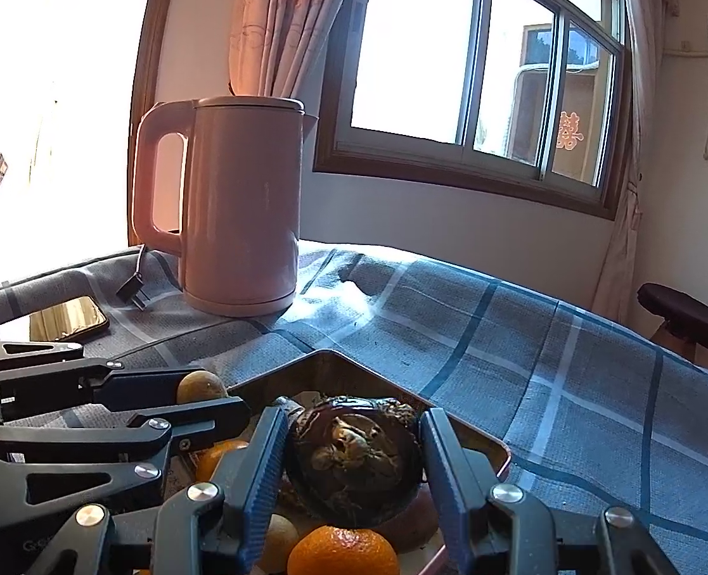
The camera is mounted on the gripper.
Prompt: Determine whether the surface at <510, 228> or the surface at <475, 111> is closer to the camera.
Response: It looks like the surface at <475, 111> is nearer.

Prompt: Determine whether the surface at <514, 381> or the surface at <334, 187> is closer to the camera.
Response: It looks like the surface at <514, 381> is nearer.

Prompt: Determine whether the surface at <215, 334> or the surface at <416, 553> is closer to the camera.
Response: It looks like the surface at <416, 553> is nearer.

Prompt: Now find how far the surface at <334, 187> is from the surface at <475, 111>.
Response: approx 68.5 cm

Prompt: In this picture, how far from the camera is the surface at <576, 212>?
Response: 177.6 cm from the camera.

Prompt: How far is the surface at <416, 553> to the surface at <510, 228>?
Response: Close to 162.3 cm.

